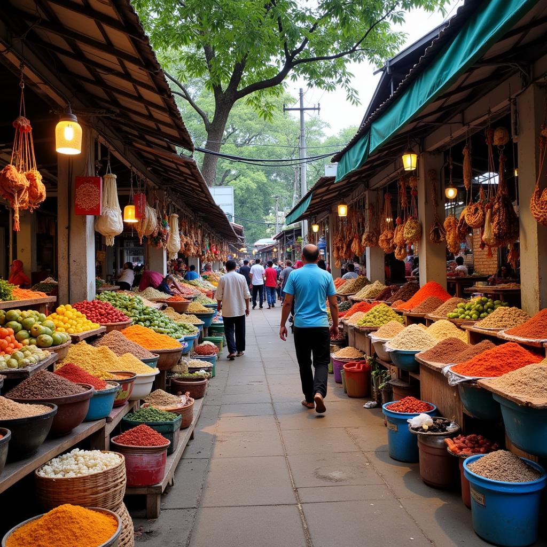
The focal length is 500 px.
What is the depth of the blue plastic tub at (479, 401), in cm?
389.8
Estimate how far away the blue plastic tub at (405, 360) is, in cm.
558.6
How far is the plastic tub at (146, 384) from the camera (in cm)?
478.9
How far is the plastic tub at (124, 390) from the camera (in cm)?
446.1
